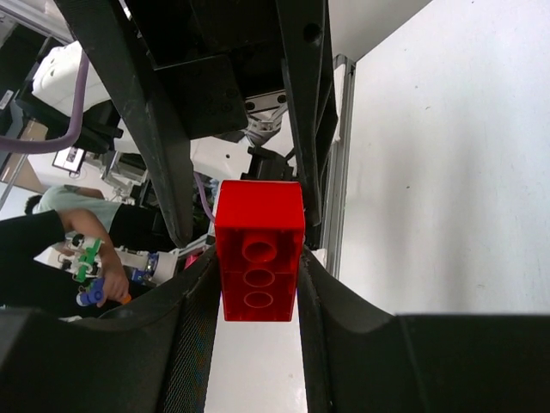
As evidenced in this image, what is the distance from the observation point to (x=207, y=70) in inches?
6.87

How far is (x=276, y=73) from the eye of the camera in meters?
0.196

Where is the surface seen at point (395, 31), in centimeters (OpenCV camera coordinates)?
(21.0, -31.3, 58.0)

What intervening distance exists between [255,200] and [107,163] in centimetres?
328.4

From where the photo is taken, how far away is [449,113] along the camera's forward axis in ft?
1.386

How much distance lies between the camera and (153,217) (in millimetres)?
2512

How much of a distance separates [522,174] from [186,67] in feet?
1.063

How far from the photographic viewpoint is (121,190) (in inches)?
110.97

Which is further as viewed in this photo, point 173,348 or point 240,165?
point 240,165

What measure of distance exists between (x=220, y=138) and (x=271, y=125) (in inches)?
13.94

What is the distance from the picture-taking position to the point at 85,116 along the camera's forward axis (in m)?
0.439

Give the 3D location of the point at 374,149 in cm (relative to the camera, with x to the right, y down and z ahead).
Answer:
(15.5, -9.7, 52.6)

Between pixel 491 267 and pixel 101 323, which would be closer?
pixel 101 323

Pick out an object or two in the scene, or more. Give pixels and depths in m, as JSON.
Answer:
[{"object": "red lego", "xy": [258, 258], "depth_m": 0.125}]

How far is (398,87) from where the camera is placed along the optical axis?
0.525 meters

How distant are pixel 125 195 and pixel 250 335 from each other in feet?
8.190

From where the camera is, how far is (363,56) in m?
0.707

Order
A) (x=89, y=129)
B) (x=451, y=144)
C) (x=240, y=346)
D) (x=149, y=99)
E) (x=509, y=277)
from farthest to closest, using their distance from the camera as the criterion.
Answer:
1. (x=240, y=346)
2. (x=89, y=129)
3. (x=451, y=144)
4. (x=509, y=277)
5. (x=149, y=99)
